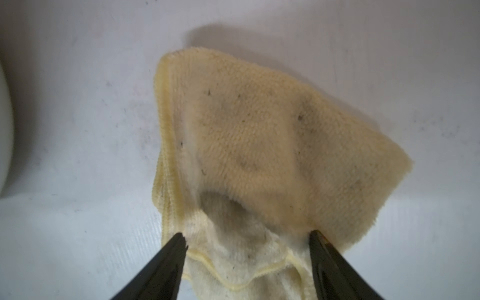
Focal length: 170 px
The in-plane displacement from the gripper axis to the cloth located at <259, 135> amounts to 0.8 centimetres to the right and 5.5 centimetres up.
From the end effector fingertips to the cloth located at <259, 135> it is 5.8 centimetres.
